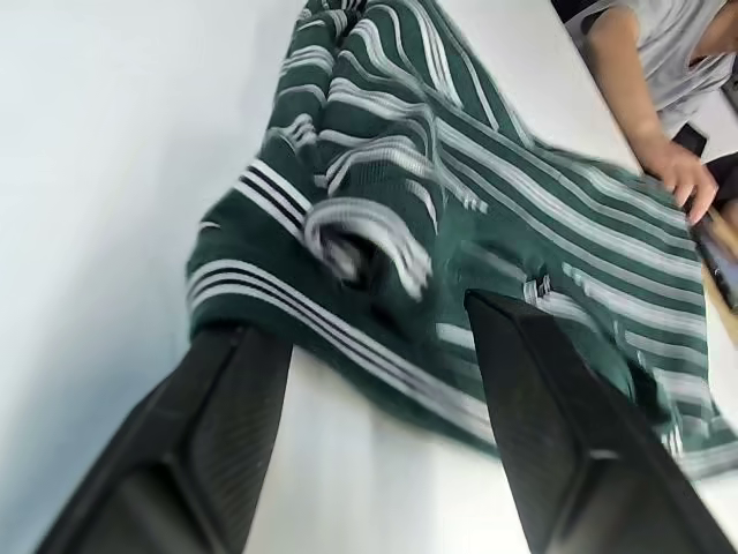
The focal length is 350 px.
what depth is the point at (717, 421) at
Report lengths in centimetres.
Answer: 20.6 centimetres
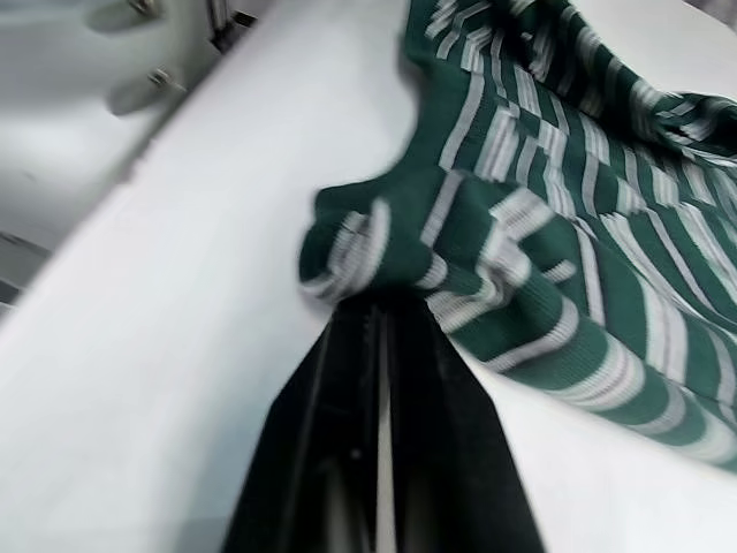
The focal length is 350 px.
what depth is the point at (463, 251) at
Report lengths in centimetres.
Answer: 9.5 centimetres
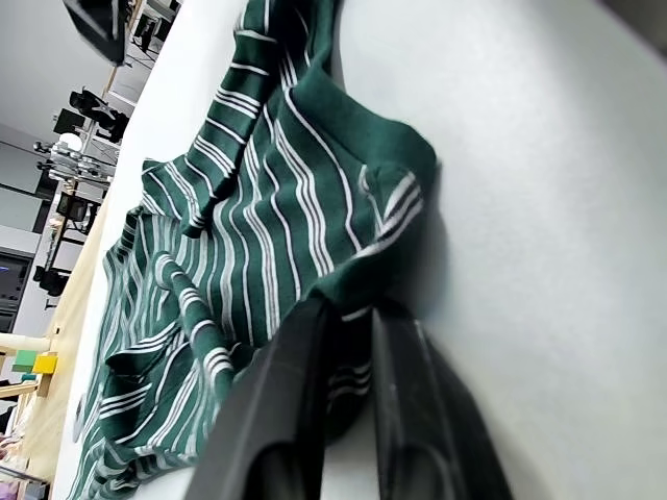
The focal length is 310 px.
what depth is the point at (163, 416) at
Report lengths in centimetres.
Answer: 17.2 centimetres
